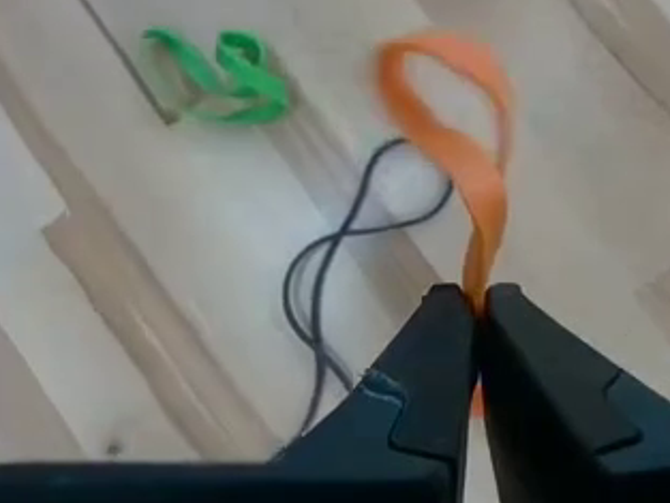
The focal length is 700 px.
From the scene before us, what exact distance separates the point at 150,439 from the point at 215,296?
5.3 cm

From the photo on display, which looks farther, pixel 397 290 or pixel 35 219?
pixel 35 219

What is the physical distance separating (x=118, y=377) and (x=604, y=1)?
0.195 metres

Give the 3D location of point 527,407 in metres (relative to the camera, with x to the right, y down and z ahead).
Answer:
(0.021, 0.017, 0.076)

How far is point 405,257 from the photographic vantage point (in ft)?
0.707

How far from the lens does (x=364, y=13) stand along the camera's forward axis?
21.3cm

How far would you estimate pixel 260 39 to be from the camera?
22.2 centimetres

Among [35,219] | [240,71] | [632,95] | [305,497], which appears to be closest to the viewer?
[305,497]

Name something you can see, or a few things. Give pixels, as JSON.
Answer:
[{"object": "orange rubber band", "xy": [454, 123]}]

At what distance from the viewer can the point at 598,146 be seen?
19.8 cm

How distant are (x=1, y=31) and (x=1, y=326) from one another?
0.326 ft

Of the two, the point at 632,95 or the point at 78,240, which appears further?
the point at 78,240

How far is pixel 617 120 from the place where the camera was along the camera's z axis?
0.196 metres

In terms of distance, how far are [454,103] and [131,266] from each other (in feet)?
0.385

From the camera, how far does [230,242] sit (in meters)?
0.229

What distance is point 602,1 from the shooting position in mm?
195

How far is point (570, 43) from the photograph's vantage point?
0.198 meters

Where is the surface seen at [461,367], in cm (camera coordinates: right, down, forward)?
(1.4, 1.3, 7.7)
